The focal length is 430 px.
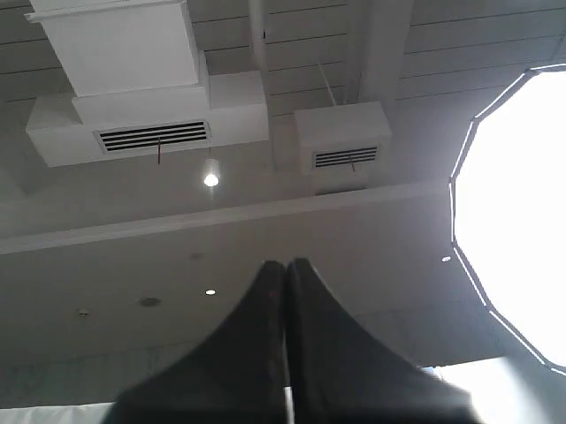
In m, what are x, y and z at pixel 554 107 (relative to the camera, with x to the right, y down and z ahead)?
(0.645, -0.200, 1.038)

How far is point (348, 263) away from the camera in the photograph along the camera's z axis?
2895mm

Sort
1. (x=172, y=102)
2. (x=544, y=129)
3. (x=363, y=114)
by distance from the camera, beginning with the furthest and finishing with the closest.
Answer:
1. (x=363, y=114)
2. (x=172, y=102)
3. (x=544, y=129)

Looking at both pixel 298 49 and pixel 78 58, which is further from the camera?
pixel 298 49

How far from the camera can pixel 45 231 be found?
257.9cm

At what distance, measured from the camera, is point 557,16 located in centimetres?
197.1

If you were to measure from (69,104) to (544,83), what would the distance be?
6.025 ft

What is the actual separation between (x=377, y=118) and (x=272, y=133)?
0.536 m

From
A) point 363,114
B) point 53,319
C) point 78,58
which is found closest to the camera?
point 78,58

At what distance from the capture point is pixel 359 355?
7.0 cm

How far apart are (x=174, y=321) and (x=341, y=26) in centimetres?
238.1

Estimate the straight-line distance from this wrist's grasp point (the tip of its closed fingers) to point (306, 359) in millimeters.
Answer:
49

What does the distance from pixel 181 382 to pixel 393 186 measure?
2.536m

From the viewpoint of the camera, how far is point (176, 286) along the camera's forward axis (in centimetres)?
291.8

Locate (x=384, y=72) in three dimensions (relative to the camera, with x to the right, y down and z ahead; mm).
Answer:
(488, -567, 2074)

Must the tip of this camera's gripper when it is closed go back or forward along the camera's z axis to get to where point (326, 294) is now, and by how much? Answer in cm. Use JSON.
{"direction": "back", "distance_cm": 2.5}

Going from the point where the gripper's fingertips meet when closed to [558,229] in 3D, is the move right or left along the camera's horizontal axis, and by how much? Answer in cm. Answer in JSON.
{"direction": "right", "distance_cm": 69.4}

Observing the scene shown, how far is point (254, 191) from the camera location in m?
2.540

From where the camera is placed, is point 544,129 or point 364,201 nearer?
point 544,129

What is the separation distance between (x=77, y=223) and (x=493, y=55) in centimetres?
240.1

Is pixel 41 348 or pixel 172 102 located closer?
pixel 172 102

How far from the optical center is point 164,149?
6.890 ft

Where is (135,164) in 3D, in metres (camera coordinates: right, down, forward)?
(-0.769, -0.145, 2.306)

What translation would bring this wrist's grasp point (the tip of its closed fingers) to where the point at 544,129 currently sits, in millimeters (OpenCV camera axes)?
(646, -187, 964)

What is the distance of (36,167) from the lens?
2244 millimetres

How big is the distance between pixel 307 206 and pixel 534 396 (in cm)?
140.3

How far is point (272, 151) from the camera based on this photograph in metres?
2.348
